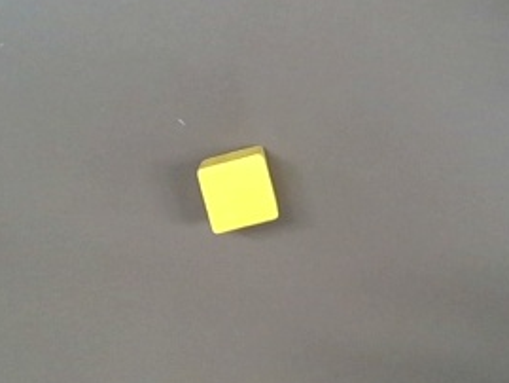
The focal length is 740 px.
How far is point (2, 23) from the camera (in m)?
0.560
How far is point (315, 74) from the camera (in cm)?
56.3
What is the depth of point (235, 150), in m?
0.572
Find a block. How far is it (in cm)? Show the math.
Location: (237, 192)
Opposite edges: (228, 152), (247, 229)
Apparent size = sqrt((247 - 228)**2 + (229 - 152)**2) = 79 px
True size ~ 5.8 cm
Depth = focal length * true size / apparent size = 740 * 5.8 / 79 = 54.3 cm
